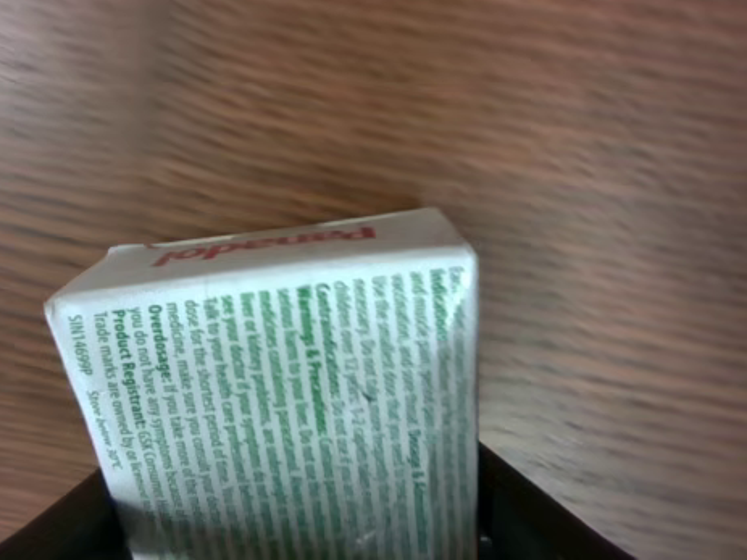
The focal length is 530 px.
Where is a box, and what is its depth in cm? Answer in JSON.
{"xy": [268, 349], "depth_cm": 6.4}
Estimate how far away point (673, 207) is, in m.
0.083
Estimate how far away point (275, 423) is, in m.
0.068
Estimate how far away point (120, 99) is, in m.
0.080
